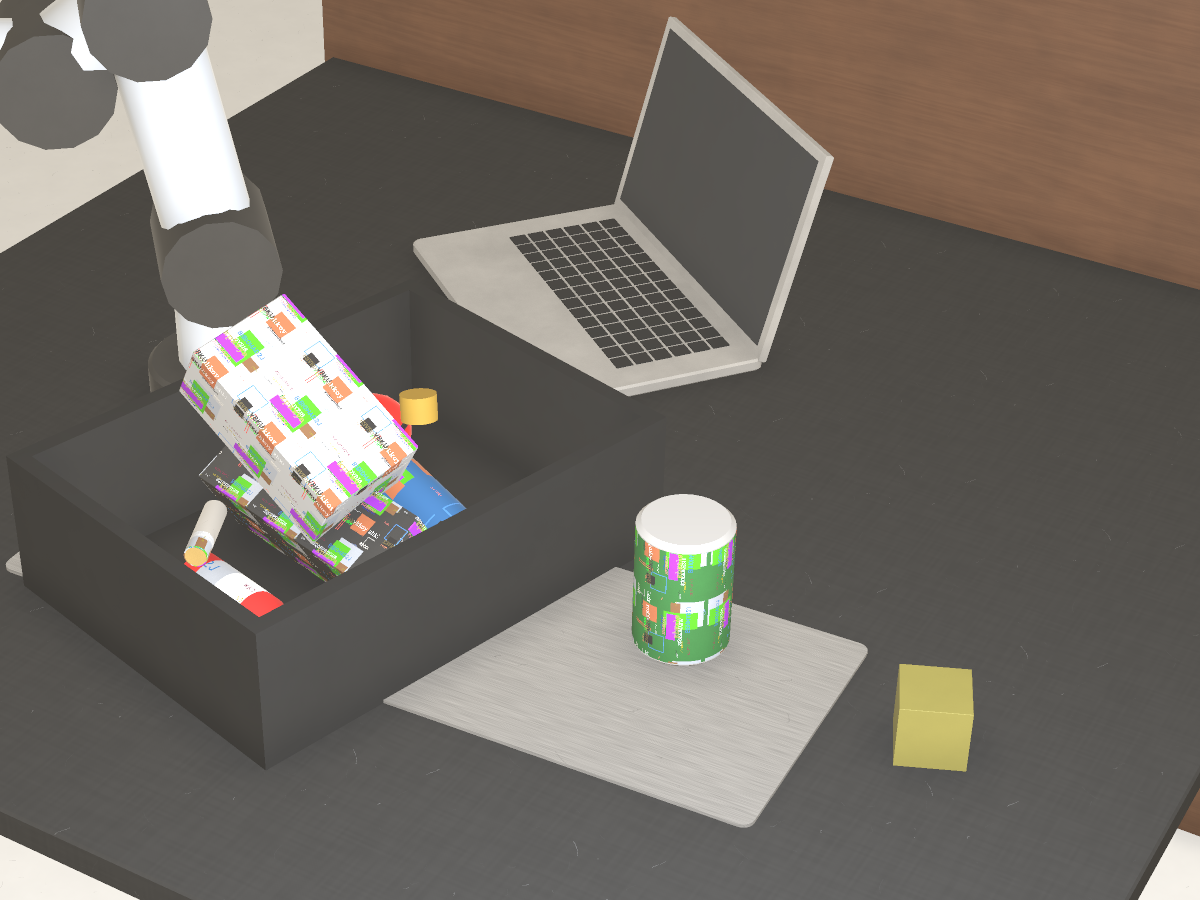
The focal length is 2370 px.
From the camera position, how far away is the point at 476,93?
8.539ft

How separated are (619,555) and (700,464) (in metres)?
0.166

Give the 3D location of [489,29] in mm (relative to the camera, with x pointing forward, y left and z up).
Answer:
(2552, 119, 453)

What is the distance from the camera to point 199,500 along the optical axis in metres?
1.914

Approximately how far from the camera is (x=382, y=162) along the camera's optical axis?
8.075 ft

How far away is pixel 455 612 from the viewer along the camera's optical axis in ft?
5.711

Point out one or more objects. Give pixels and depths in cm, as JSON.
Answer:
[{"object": "battery", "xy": [205, 533], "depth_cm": 178.8}, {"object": "can", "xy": [683, 579], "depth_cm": 171.3}]

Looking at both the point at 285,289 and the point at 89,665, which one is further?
the point at 285,289

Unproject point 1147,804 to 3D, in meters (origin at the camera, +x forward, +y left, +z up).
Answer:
(1.647, -0.381, -0.247)

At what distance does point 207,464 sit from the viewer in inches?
74.97

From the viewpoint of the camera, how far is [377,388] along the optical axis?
2.013m

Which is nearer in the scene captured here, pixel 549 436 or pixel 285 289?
pixel 549 436

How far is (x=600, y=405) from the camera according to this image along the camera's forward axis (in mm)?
1864

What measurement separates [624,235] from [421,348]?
1.209ft

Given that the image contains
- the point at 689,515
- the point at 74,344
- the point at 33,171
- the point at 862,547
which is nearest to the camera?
the point at 689,515

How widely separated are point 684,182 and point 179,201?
527 mm

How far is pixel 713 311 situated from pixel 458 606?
0.552 m

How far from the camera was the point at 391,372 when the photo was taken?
79.44 inches
